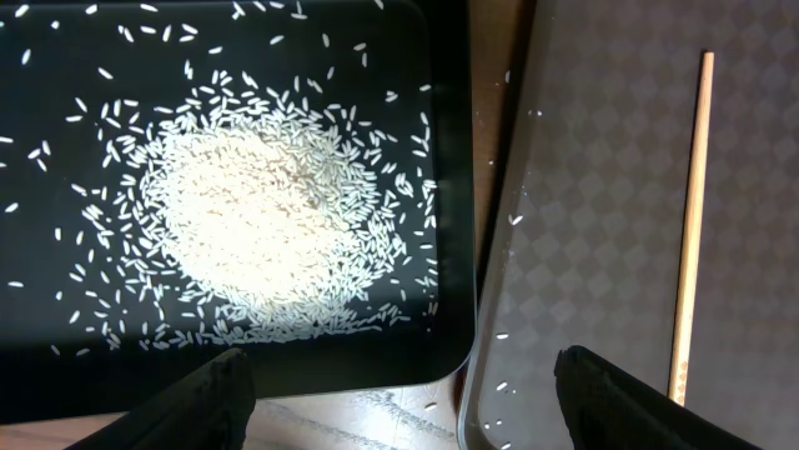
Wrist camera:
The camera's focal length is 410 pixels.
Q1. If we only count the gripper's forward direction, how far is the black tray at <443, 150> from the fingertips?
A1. 0.126 m

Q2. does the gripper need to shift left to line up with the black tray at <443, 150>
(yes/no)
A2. no

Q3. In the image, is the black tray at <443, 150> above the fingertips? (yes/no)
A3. yes

